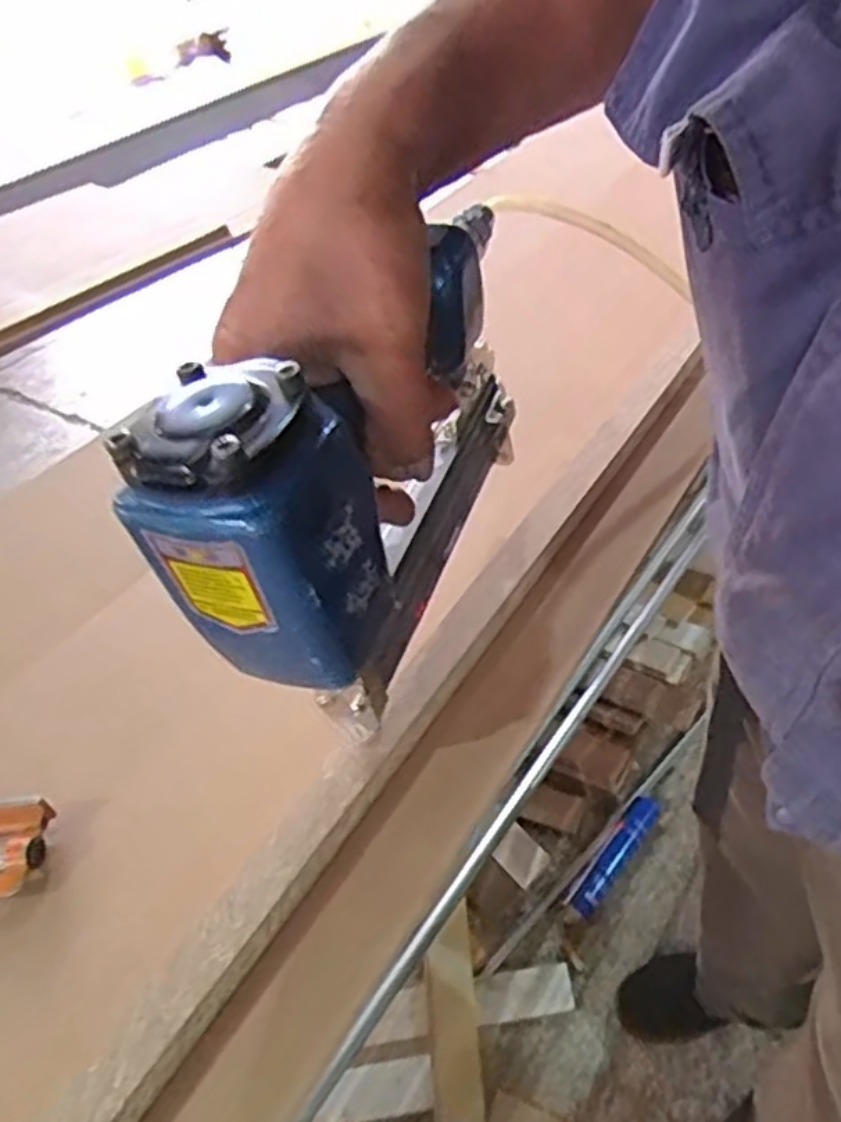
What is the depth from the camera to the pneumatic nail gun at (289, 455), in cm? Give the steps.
Edges: (478, 205), (357, 732)
Actual size across the view ≈ 22.3 cm
Size in pixels = √((478 - 357)² + (732 - 205)²) = 541 px
Focal length ≈ 810 px
Distance from the camera = focal length × actual size / size in pixels = 810 × 22.3 / 541 = 33.4 cm
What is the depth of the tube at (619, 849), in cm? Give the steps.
Edges: (655, 797), (574, 913)
Actual size across the view ≈ 22.0 cm
Size in pixels = √((655 - 574)² + (913 - 797)²) = 141 px
Distance from the camera = focal length × actual size / size in pixels = 810 × 22.0 / 141 = 126.4 cm
